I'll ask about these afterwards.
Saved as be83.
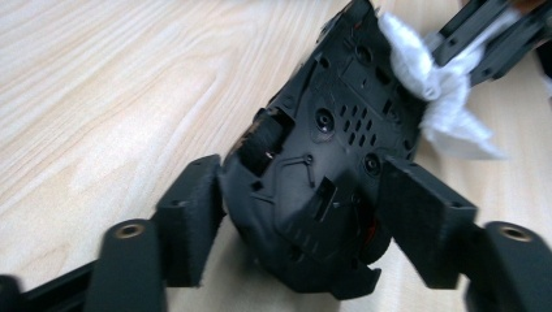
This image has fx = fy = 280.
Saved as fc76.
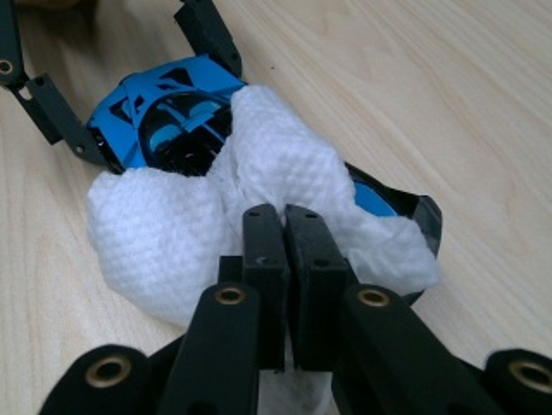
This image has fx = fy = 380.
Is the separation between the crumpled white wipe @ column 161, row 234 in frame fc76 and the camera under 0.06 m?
No.

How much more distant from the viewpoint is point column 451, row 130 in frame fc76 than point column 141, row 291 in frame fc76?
Depth difference is 0.086 m.

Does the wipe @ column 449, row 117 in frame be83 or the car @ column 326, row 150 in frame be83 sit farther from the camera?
The wipe is deeper.

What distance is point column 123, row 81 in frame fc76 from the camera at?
Around 0.161 m.

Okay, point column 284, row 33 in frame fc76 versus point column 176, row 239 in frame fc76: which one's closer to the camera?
Should be point column 176, row 239 in frame fc76.

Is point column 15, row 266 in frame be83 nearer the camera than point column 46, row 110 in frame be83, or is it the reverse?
Point column 15, row 266 in frame be83 is the nearer one.

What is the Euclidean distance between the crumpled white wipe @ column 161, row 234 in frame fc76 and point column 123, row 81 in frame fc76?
That's roughly 0.101 m.

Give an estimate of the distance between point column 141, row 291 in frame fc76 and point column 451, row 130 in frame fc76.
I get 0.153 m.

